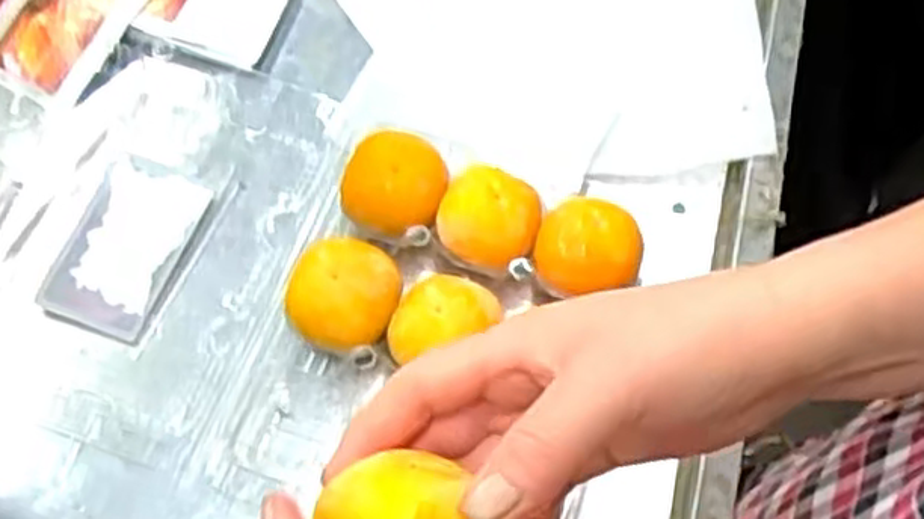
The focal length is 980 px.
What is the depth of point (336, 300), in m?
0.476
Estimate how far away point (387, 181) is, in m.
0.511
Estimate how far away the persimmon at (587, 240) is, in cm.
51.4
